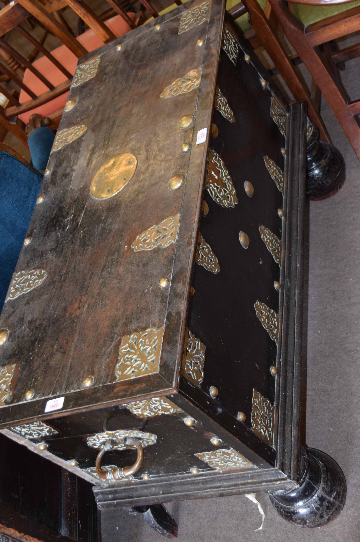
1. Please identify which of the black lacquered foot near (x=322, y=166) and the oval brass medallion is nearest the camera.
oval brass medallion
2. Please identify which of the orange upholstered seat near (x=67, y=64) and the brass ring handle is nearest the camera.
brass ring handle
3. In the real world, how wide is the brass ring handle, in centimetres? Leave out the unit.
9
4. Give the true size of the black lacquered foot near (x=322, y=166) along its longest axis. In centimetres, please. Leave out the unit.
20
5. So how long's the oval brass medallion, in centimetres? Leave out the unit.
12
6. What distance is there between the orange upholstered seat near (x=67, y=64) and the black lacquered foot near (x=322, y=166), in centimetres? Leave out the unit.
80
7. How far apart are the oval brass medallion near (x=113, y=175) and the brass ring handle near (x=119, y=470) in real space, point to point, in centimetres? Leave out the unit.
58
